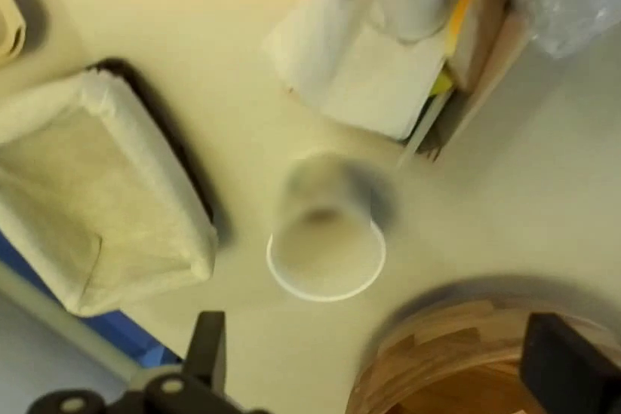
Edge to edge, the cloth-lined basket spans 0.15 metres.
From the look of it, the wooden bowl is 0.46 metres from the camera.
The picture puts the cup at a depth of 0.54 metres.
